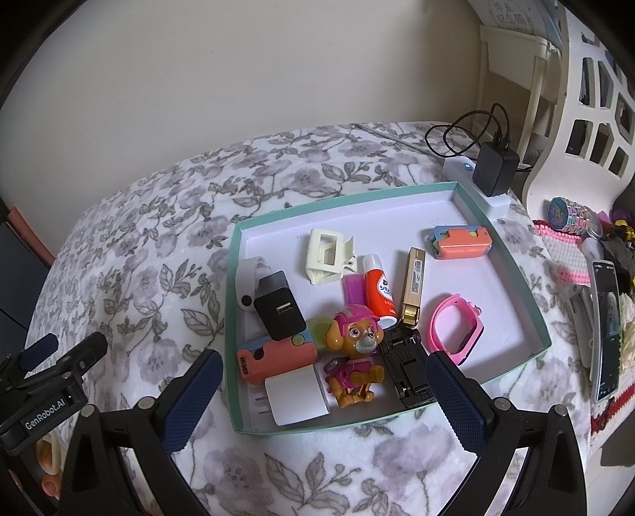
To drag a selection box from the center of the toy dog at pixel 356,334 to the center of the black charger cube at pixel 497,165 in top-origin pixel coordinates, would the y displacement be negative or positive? negative
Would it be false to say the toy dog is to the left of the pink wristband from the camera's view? no
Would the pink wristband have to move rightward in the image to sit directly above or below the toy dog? no
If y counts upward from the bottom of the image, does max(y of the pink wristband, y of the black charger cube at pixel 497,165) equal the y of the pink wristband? no
